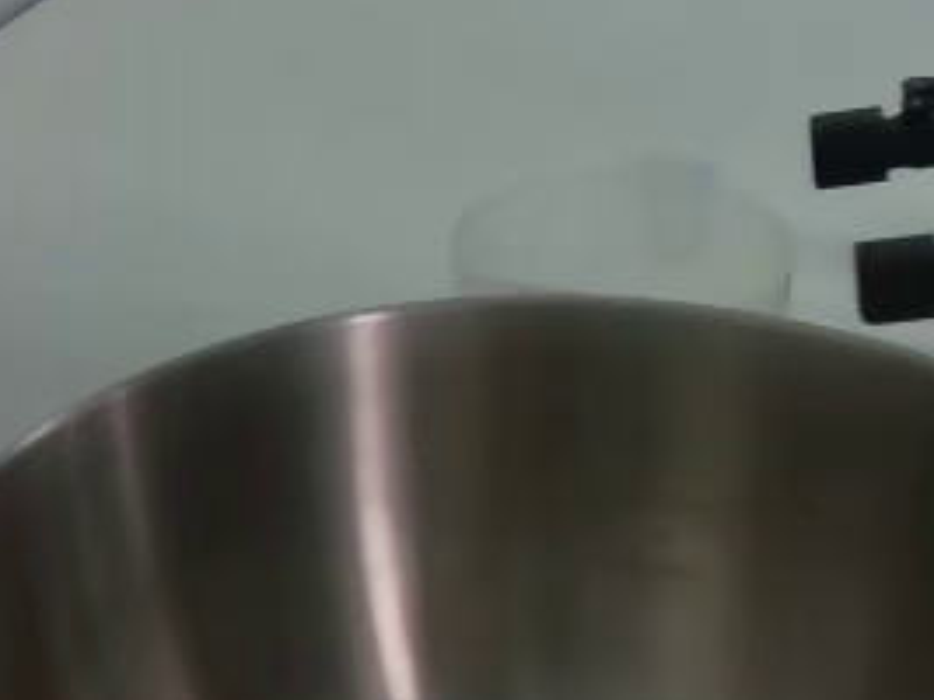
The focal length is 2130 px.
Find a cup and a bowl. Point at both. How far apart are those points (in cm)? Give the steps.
Cup: at (624, 243), depth ≈ 60.7 cm
Bowl: at (589, 680), depth ≈ 40.8 cm
Offset in the image plane ≈ 9.1 cm
Depth offset = 60.7 − 40.8 = 19.9 cm
Total distance = √(offset in the image plane² + depth offset²) = √(9.1² + 19.9²) = 21.9 cm
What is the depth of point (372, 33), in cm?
75.8
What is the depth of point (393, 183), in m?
0.65
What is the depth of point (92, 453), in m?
0.38
